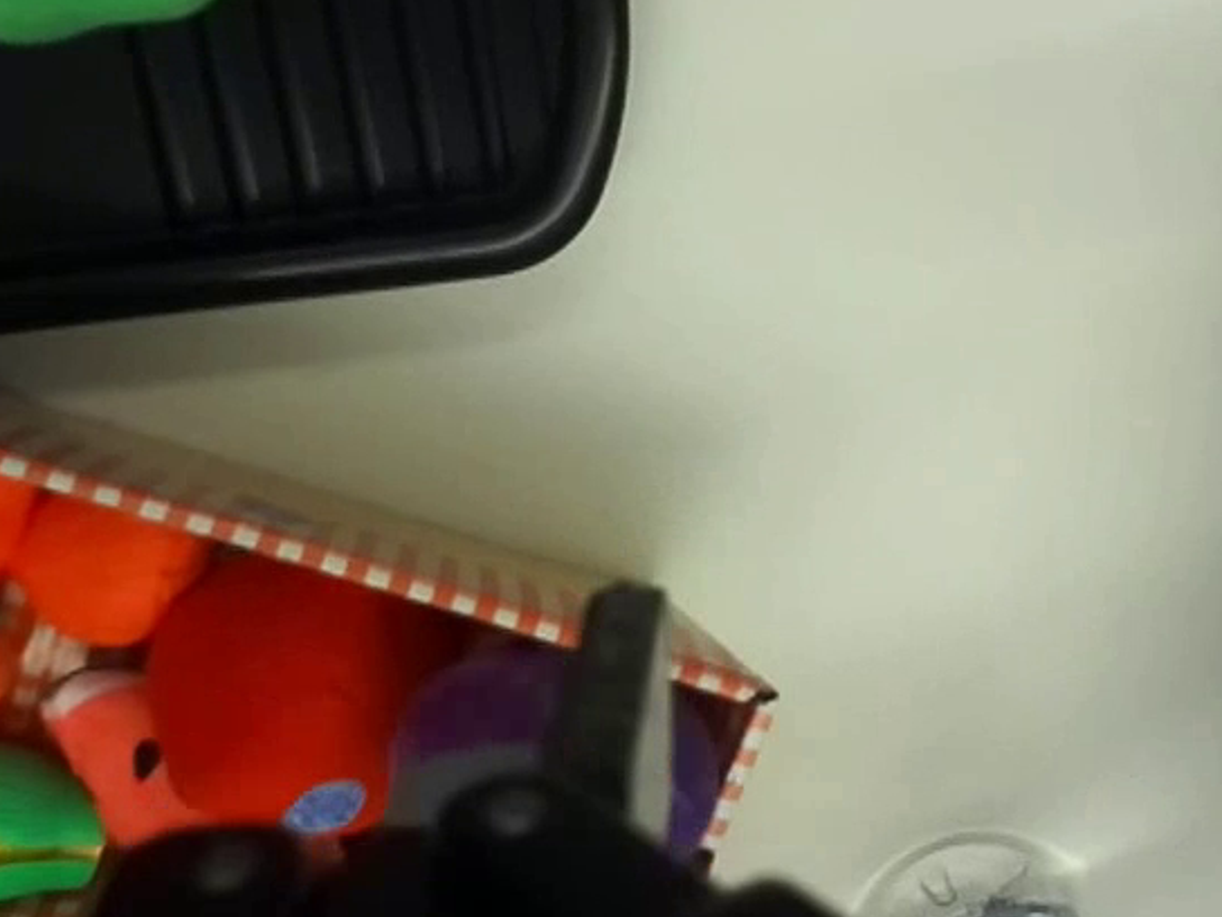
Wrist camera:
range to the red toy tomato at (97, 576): 43.4 cm
